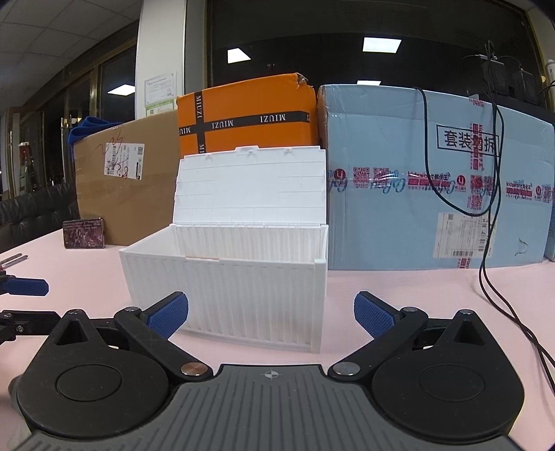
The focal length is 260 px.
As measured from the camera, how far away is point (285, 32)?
2.50 meters

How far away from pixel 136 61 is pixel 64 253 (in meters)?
1.95

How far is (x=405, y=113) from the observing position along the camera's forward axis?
30.7 centimetres

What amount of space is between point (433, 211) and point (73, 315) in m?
0.42

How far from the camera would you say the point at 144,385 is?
4.4cm

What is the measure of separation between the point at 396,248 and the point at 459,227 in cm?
11.6

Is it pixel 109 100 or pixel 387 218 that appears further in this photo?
pixel 109 100

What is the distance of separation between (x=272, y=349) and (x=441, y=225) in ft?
1.02

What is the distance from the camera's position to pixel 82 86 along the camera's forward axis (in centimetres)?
238.2

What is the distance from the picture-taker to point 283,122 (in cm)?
31.9

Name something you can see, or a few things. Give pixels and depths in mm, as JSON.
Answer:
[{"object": "blue carton", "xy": [437, 180], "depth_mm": 321}]

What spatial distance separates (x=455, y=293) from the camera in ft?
0.93

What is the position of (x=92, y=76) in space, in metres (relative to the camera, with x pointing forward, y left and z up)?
(2.222, 2.195, 1.938)

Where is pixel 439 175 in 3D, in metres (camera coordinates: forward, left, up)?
(0.319, -0.254, 0.084)

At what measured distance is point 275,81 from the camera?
302 mm

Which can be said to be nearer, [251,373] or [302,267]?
[251,373]

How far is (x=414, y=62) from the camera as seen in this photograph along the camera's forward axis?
105.58 inches

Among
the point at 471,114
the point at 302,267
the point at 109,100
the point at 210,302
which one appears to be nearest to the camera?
the point at 302,267
